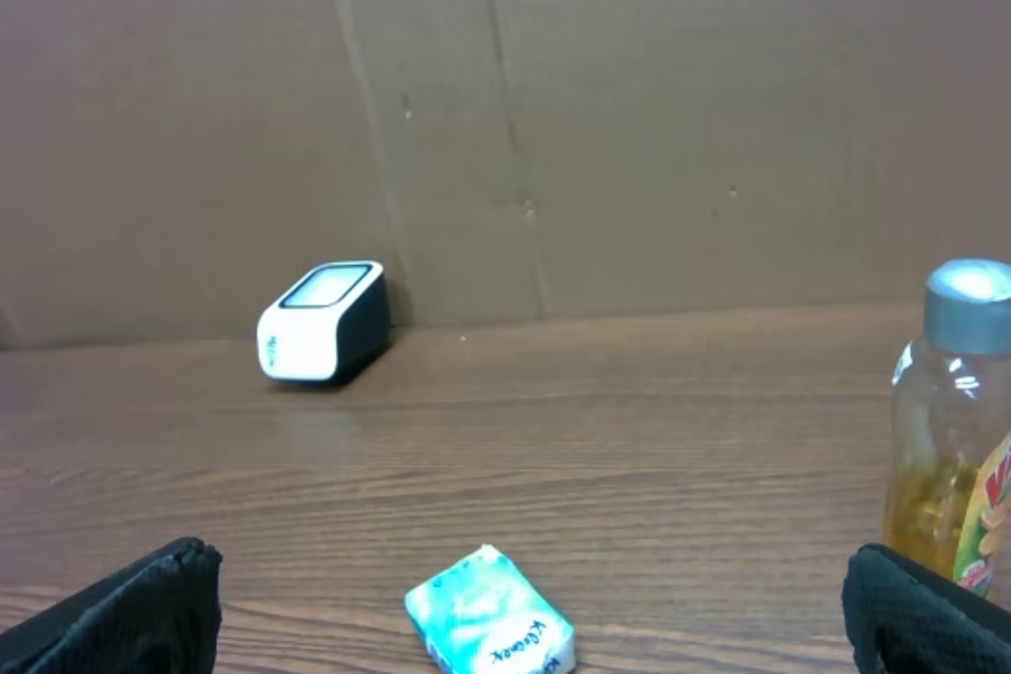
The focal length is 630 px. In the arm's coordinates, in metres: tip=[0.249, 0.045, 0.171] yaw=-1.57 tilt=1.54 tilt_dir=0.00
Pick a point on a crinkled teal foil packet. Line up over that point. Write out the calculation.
Crinkled teal foil packet: at (497, 634)
Where the gripper would land: below the image
Error right in the image ≈ -0.045 m
Error up in the image ≈ 0.119 m
Image right, in the arm's axes = (cos(yaw), sin(yaw)) = (cos(-1.57), sin(-1.57)) = (0.001, -1.000)
Image up, in the arm's axes = (-sin(yaw), cos(yaw)) = (1.000, 0.001)
Move = error right × image right + error up × image up = -0.045 × (0.001, -1.000) + 0.119 × (1.000, 0.001) = (0.119, 0.045) m
New position = tip + move = (0.249, 0.045) + (0.119, 0.045) = (0.368, 0.090) m
Length of the move = √(0.119² + 0.045²) = 0.127 m
Lined up before the move (within 0.02 m)? 0.127 ≥ 0.02, so no
